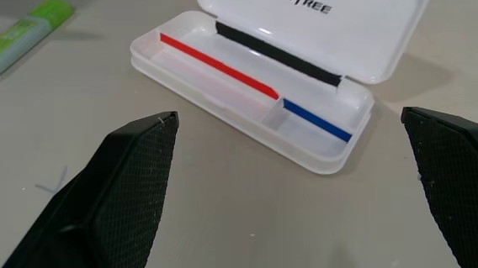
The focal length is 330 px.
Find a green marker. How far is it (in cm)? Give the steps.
Pixel: (49, 15)
Endpoints: (19, 20), (37, 42)
Apparent size = sqrt((37 - 19)^2 + (42 - 20)^2) = 28 px
Physical size ≈ 2.6 cm
Distance from the camera = focal length * physical size / apparent size = 330 * 2.6 / 28 = 30.6 cm
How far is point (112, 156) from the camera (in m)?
0.068
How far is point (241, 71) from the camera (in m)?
0.305
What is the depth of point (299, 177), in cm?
23.3
